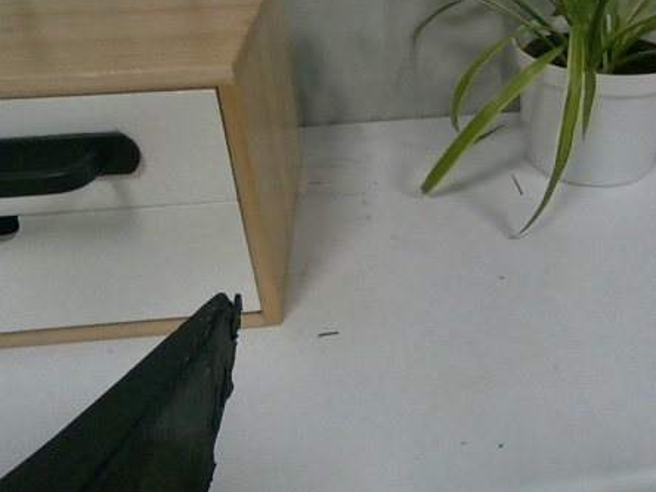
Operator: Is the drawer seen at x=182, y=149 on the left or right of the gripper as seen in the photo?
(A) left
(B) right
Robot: (A)
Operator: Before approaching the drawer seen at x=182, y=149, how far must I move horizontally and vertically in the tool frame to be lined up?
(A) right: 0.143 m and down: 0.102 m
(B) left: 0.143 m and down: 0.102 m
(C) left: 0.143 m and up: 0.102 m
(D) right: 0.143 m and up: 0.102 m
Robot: (B)
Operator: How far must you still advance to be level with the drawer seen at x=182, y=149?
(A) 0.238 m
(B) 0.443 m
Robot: (A)
